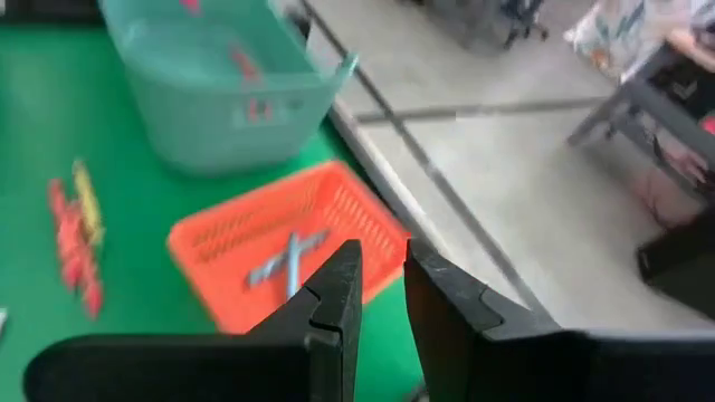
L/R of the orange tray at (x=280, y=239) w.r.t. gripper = left
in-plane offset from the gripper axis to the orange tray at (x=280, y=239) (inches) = 3.0 left and 3.6 down
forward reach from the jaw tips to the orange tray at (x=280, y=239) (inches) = 7.5
